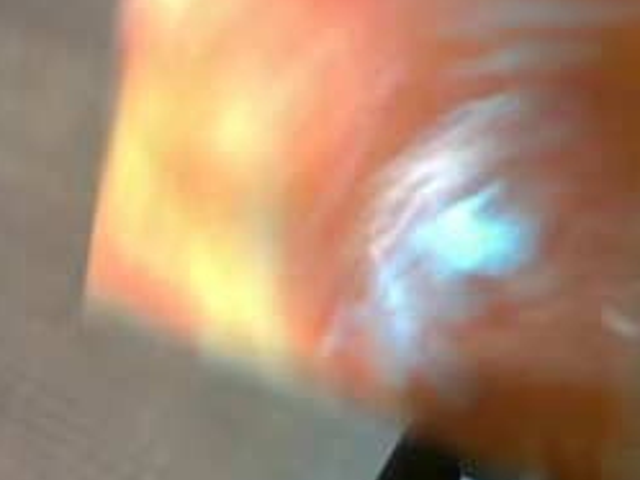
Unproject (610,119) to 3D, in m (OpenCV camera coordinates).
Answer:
(0.026, -0.011, 0.072)

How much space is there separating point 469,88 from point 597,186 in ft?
0.050

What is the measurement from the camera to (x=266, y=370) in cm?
11.1

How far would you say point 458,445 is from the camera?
87 millimetres

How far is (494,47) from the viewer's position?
0.074 m

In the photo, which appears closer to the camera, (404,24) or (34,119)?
(404,24)

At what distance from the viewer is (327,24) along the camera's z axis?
0.082 meters

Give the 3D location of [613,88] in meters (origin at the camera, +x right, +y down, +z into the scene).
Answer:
(0.026, -0.014, 0.071)

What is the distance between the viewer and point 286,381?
0.110 m

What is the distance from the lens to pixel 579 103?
7.3 cm

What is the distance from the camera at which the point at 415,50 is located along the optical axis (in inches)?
3.08

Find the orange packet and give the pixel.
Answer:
[466, 214]

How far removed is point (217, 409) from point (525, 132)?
2.50 inches

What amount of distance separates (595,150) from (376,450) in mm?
53

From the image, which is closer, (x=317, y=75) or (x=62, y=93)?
(x=317, y=75)

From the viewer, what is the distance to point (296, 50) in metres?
0.085
